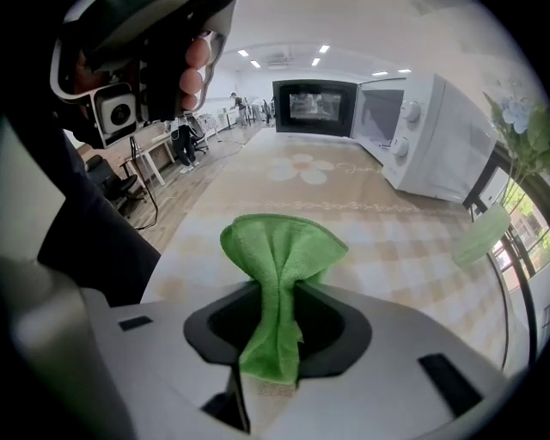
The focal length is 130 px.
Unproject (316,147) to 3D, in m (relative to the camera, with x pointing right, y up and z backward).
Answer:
(0.140, 0.256, -0.426)

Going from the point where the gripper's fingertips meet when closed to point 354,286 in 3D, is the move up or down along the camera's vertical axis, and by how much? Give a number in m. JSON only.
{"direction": "down", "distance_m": 0.025}

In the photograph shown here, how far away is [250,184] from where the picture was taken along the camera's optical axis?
27.9 cm

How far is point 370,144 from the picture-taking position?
0.36 metres

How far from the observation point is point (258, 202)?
23.6cm

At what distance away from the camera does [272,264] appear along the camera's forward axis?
0.10 m

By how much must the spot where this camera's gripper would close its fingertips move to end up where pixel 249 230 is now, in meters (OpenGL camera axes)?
(-0.018, 0.042, -0.006)

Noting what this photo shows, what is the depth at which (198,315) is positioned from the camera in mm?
51

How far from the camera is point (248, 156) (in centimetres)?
39.3

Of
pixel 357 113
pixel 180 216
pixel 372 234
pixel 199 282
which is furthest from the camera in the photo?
pixel 180 216

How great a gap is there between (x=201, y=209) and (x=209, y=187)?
0.08 meters

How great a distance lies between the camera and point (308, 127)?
1.689ft

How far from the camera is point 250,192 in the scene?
0.850 ft

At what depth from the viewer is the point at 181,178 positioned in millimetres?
2101

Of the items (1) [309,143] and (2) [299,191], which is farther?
(1) [309,143]

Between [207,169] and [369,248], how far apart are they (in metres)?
2.71

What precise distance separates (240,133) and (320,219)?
5003 mm

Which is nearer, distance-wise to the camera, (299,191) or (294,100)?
(299,191)

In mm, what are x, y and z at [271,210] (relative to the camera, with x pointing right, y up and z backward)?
(-11, 12, -218)

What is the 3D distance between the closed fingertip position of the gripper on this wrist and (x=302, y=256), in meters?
0.03

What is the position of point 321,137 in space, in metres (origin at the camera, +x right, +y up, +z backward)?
(0.197, 0.361, -0.514)

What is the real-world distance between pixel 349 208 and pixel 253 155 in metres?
0.34

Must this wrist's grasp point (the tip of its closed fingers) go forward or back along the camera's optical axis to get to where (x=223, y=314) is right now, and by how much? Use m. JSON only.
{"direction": "back", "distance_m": 0.048}

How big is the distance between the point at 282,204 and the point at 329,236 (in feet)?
0.41

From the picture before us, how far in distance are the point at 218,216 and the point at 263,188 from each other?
0.11 m

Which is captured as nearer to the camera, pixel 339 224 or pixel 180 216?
pixel 339 224

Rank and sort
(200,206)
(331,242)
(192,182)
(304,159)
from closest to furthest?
(331,242) < (200,206) < (304,159) < (192,182)
